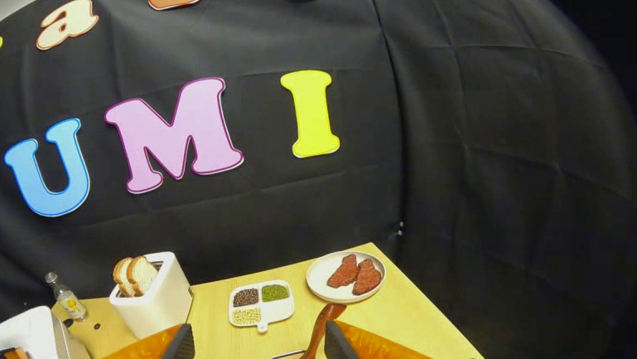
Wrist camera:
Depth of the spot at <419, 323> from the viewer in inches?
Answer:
16.7 inches.
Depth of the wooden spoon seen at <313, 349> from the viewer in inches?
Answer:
11.8 inches.
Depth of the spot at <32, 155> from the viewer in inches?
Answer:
17.7 inches.
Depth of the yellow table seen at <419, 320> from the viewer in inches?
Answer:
17.0 inches.
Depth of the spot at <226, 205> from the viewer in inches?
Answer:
29.3 inches.
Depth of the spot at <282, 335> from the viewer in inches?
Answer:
17.5 inches.
